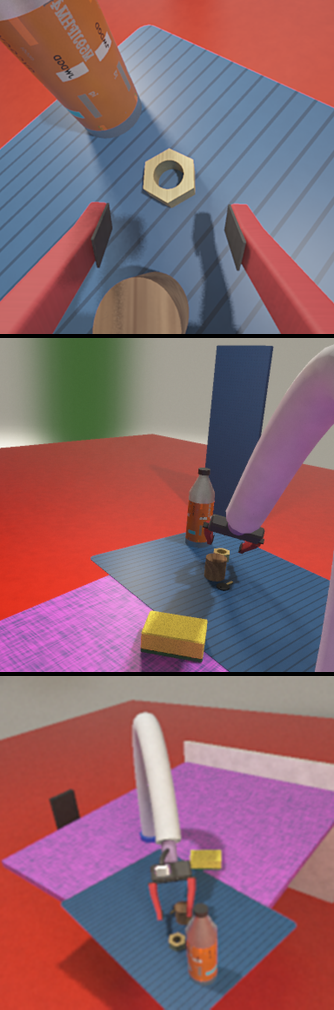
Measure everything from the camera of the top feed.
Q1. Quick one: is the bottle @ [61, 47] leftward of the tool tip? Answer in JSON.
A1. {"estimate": true}

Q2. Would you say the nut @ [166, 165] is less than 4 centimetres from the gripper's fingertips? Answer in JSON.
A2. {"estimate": false}

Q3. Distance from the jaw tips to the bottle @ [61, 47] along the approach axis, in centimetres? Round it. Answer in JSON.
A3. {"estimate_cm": 5}

